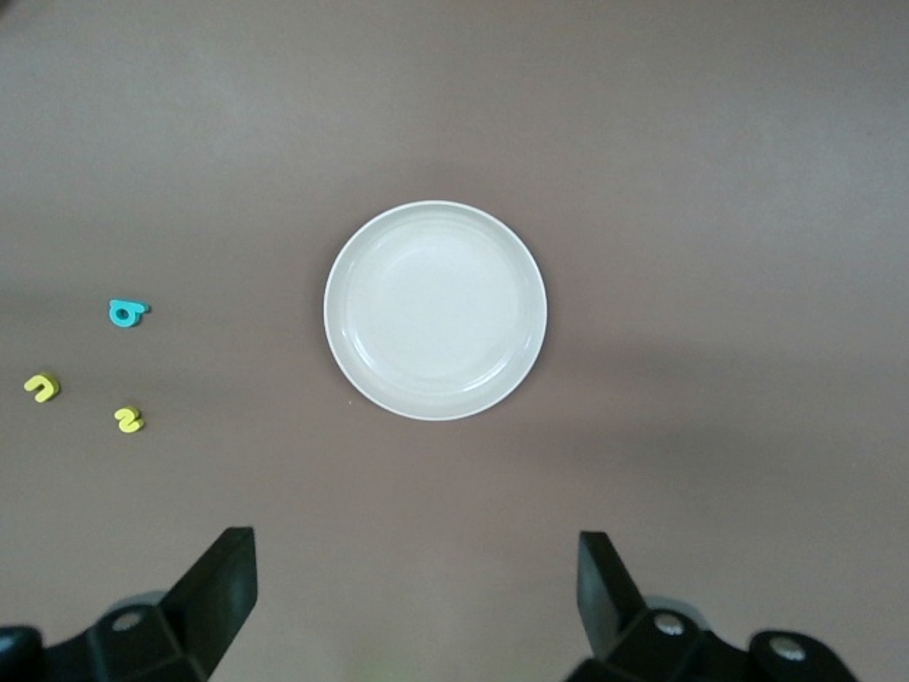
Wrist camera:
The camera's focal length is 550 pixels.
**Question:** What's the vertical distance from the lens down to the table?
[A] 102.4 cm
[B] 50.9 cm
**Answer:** [B] 50.9 cm

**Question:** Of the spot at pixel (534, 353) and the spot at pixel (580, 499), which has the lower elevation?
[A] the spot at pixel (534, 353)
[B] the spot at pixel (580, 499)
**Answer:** [B] the spot at pixel (580, 499)

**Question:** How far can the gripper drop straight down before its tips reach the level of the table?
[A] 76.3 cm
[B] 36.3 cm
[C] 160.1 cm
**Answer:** [B] 36.3 cm

